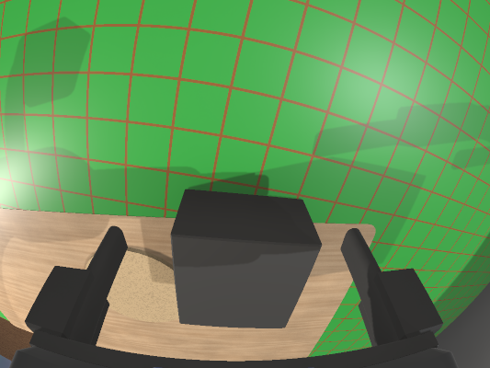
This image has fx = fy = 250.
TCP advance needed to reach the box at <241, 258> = 0.6 centimeters
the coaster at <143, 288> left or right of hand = left
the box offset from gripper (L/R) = 0.3 centimeters to the right
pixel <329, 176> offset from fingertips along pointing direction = 5.2 centimeters
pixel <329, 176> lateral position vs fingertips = 5.8 centimeters to the right
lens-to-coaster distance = 19.2 centimeters
